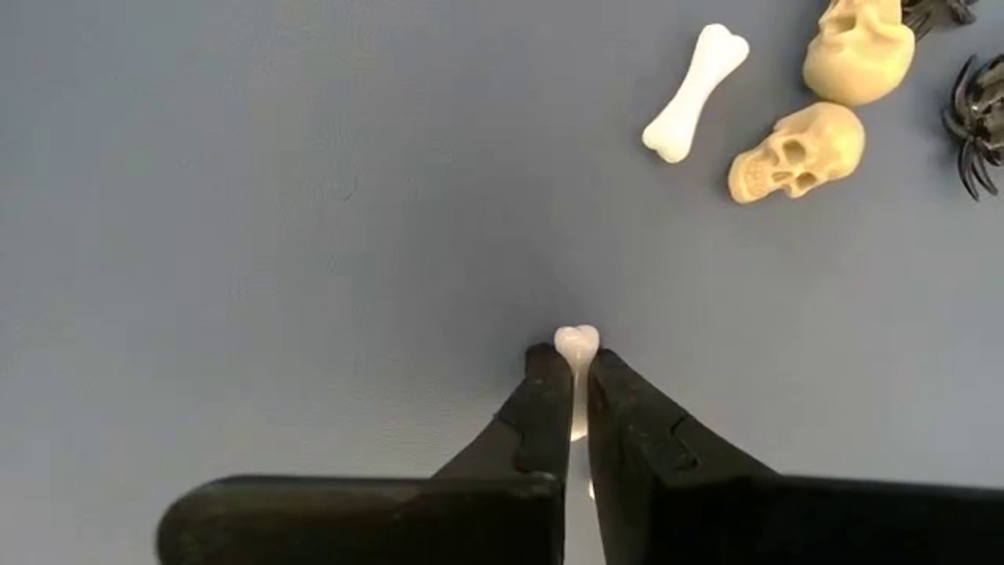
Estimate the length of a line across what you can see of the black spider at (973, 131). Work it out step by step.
Physical size ≈ 2.9 cm
Edge pixels: (973, 57), (973, 198)
Size in pixels = 198 - 57 = 141 px
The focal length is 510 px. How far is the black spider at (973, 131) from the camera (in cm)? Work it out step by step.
Depth = focal length * physical size / size in pixels = 510 * 2.9 / 141 = 10.5 cm
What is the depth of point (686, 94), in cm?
9.2
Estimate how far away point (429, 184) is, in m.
0.093
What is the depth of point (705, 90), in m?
0.092
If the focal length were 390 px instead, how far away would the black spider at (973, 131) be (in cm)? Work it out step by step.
Depth = focal length * physical size / size in pixels = 390 * 2.9 / 141 = 8.0 cm
